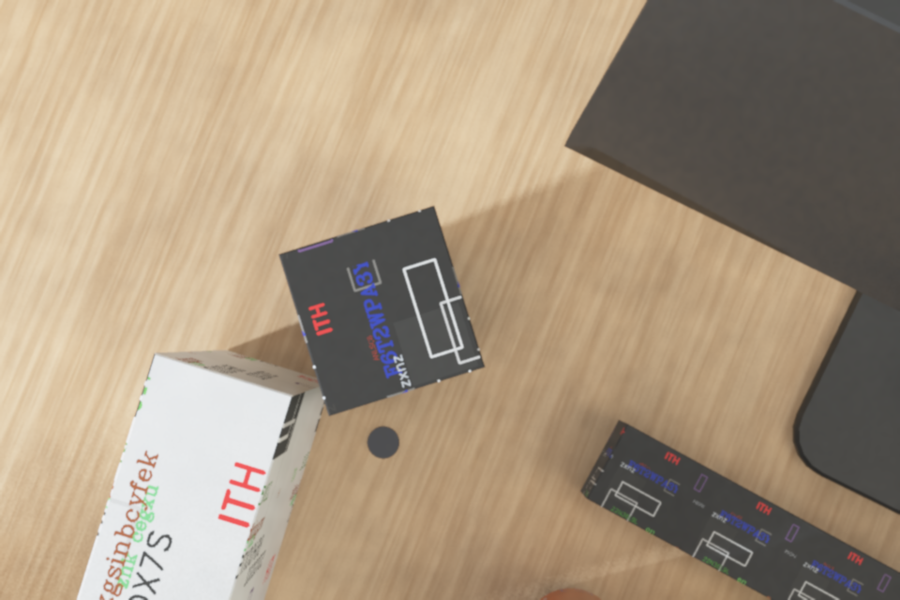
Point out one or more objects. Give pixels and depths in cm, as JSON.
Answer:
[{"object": "coin", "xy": [382, 442], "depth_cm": 82.1}]

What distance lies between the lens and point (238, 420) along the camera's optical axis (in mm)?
624

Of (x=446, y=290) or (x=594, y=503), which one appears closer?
(x=446, y=290)

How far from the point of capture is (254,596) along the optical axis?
2.449 feet

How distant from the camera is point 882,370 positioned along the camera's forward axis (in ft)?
2.67

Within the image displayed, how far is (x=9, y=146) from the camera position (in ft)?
2.72

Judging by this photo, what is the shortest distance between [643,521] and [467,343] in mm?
208

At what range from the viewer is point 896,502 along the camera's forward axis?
0.81 meters

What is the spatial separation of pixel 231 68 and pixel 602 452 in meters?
0.30

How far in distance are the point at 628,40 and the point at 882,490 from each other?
1.478 feet

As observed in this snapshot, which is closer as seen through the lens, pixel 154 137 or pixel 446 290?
pixel 446 290

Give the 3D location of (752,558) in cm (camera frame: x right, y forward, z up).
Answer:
(16.0, 78.1, -13.7)

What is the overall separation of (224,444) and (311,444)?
19.8cm

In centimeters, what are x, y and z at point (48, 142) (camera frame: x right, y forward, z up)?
(-22.6, 82.8, 8.9)

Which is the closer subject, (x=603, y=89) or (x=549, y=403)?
(x=603, y=89)

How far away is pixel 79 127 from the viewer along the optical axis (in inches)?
32.60

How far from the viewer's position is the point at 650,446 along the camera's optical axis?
30.81 inches

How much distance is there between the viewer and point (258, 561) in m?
0.70
